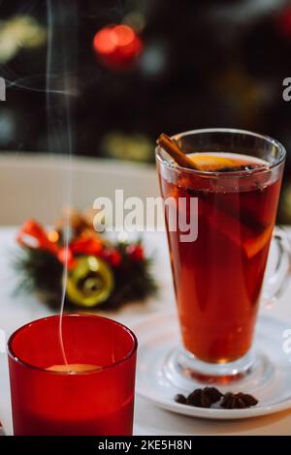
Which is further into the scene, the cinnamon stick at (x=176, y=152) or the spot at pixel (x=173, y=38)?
The spot at pixel (x=173, y=38).
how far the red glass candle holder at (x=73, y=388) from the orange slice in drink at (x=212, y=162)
22.2 centimeters.
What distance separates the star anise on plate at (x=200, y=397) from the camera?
76.9 centimeters.
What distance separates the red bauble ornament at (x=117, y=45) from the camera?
149.4 centimeters.
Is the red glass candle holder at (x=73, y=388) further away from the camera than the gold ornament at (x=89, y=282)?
No.
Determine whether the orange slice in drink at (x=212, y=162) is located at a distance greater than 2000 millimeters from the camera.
No.
